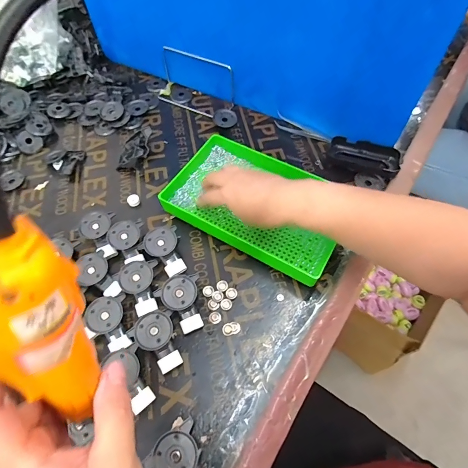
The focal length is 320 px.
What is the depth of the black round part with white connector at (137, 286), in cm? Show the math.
Endpoints: (129, 262), (153, 311)
Real span ≈ 6.8 cm
Apparent span = √((153 − 129)² + (311 − 262)²) = 55 px
Depth = focal length × real span / apparent span = 320 × 6.8 / 55 = 39.6 cm
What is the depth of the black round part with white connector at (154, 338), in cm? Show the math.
Endpoints: (147, 313), (167, 373)
Real span ≈ 7.3 cm
Apparent span = √((167 − 147)² + (373 − 313)²) = 63 px
Depth = focal length × real span / apparent span = 320 × 7.3 / 63 = 37.1 cm
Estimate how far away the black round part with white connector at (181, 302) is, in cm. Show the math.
Endpoints: (168, 279), (203, 326)
Real span ≈ 7.2 cm
Apparent span = √((203 − 168)² + (326 − 279)²) = 59 px
Depth = focal length × real span / apparent span = 320 × 7.2 / 59 = 39.1 cm
